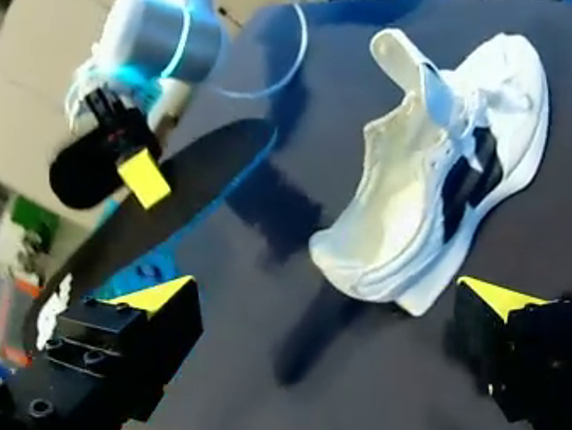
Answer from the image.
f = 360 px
(1) Next, the distance between the shoe at <442, 181> and the spot at pixel <292, 398>. A rough figure will do.
Solution: About 30 cm
(2) What is the distance between the camera and the spot at pixel <87, 143>? A rough figure will do.
Solution: About 28 cm
(3) Given the shoe at <442, 181> and the spot at pixel <292, 398>, return the one closer to the camera.
Solution: The shoe at <442, 181>
